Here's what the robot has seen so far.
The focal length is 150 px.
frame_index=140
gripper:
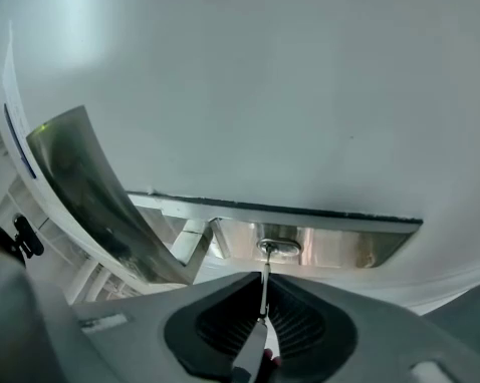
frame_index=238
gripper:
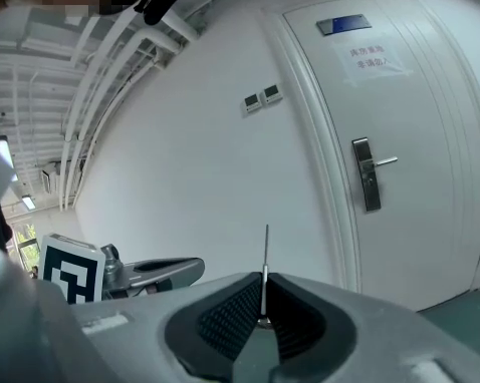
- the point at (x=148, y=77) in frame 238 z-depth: 107.4 centimeters
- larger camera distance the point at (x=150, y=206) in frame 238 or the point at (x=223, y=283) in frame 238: The point at (x=150, y=206) in frame 238
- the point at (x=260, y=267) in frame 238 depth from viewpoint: 81.8 centimeters
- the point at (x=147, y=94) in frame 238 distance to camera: 108.5 centimeters
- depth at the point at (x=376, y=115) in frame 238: 45.8 centimeters
